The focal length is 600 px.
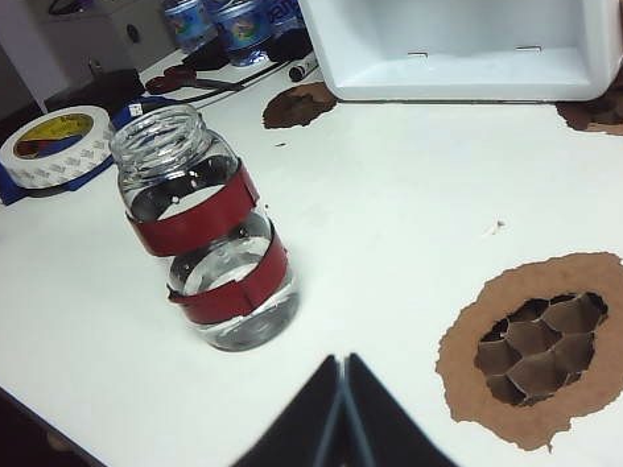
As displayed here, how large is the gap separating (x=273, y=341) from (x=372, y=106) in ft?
0.902

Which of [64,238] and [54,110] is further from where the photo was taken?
[54,110]

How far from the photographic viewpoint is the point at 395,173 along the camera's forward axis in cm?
42.7

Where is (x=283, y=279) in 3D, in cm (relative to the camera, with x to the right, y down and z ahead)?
(-1.5, 2.4, 32.5)

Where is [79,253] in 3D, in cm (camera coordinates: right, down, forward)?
(-18.8, 1.6, 49.9)

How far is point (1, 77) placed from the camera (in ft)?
12.560

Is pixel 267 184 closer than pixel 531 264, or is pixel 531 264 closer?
pixel 531 264

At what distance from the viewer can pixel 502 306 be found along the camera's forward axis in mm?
292

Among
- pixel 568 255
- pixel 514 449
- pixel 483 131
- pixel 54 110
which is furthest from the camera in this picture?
pixel 54 110

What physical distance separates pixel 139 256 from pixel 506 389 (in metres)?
0.300

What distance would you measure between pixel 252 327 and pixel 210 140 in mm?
101

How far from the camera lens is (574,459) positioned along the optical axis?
0.723ft

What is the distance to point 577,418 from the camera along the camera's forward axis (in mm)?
233

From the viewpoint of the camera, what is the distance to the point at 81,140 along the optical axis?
601 millimetres

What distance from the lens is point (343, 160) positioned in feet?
1.544

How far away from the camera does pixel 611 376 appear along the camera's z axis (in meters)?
0.241

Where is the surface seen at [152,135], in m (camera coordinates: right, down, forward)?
(-0.076, -0.047, 0.288)

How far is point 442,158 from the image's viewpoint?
1.381ft

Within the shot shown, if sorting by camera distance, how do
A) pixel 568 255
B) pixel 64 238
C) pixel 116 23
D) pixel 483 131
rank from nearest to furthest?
pixel 568 255 → pixel 483 131 → pixel 64 238 → pixel 116 23

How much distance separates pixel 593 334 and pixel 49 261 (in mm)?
419

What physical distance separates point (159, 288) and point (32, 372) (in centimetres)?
9.2

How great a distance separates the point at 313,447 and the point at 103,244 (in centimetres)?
45.8

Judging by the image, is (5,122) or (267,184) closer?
(267,184)
